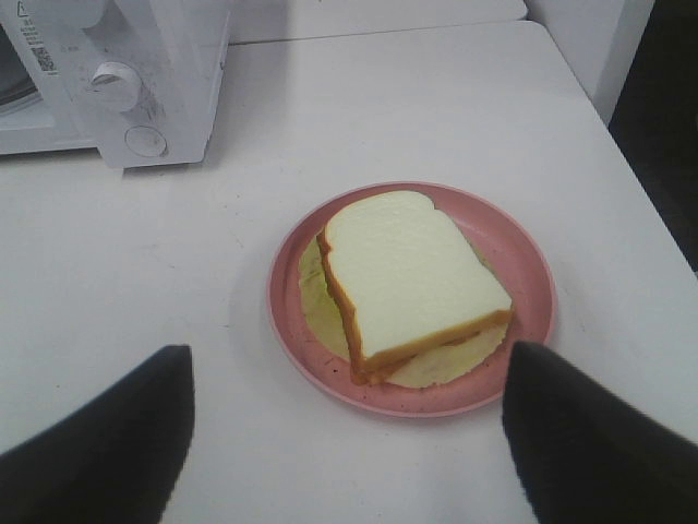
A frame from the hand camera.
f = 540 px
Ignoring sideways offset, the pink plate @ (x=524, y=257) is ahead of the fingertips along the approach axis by 28.5 cm.
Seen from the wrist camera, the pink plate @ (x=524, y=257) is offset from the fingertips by 14.1 cm right.
